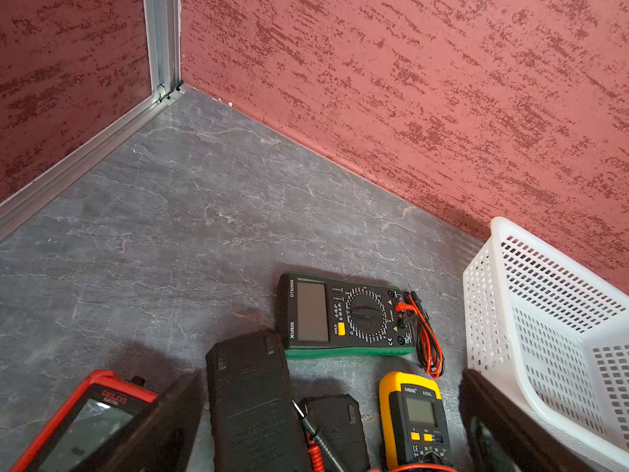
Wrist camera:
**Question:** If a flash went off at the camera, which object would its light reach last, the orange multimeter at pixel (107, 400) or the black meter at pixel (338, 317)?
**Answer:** the black meter

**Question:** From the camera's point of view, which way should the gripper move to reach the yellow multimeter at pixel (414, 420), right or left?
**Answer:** right

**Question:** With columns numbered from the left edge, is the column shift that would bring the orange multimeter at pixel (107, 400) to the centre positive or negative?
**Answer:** positive

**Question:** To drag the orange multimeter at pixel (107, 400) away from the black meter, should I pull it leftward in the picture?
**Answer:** yes

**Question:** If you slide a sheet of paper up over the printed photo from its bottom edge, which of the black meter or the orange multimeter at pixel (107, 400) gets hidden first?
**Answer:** the orange multimeter

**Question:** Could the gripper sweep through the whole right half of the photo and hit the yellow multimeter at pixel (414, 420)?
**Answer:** yes

